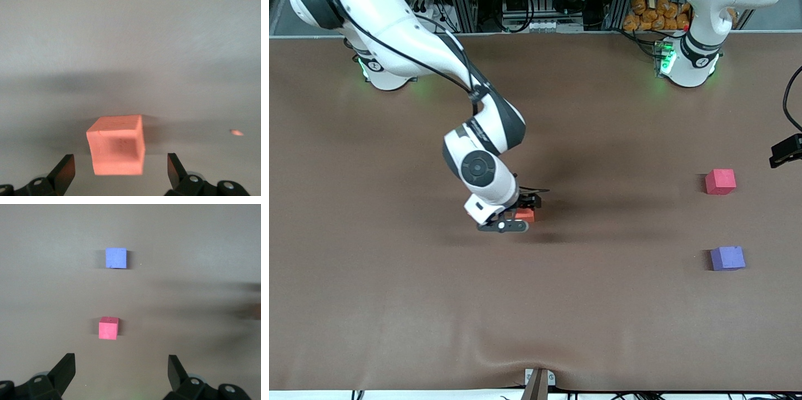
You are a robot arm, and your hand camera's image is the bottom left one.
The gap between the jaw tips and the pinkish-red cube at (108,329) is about 37.3 centimeters.
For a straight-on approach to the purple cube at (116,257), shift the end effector 3.7 centimeters to the left and 17.3 centimeters up.
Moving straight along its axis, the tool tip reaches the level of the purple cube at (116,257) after 33.1 centimeters.
